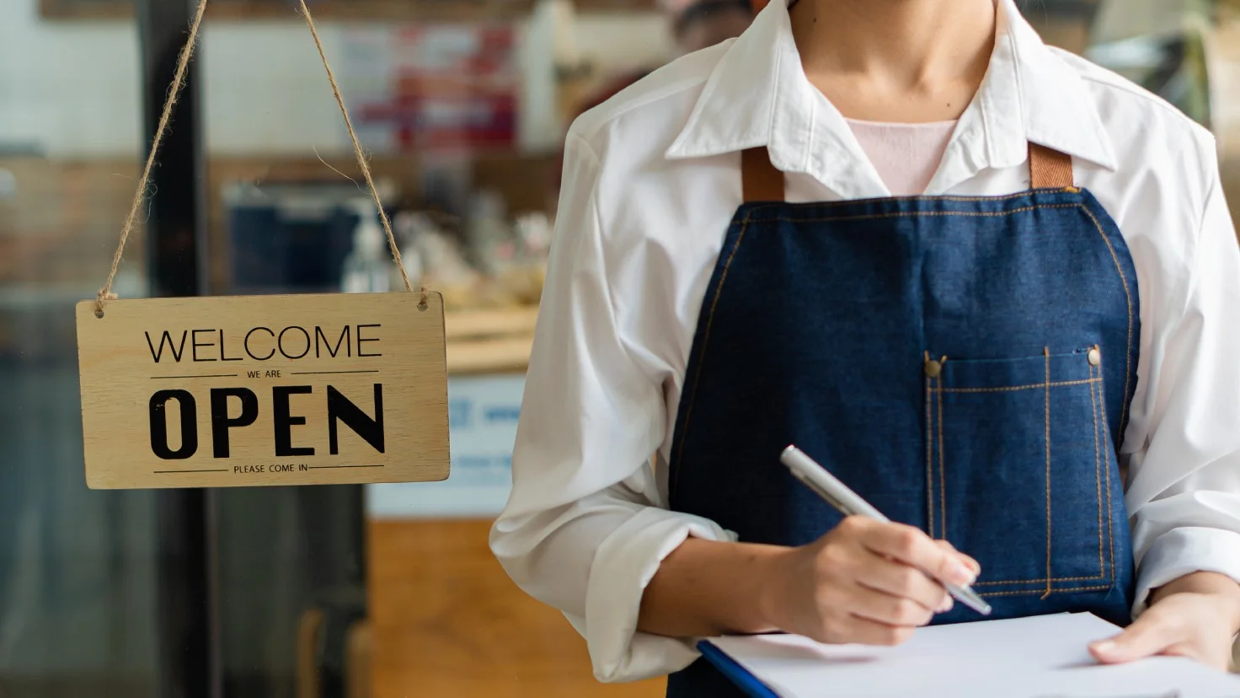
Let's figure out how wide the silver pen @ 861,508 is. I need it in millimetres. 9 millimetres
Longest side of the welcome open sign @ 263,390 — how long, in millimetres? 213 millimetres
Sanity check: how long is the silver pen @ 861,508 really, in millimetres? 136 millimetres
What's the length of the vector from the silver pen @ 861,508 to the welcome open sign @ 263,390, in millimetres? 364 millimetres
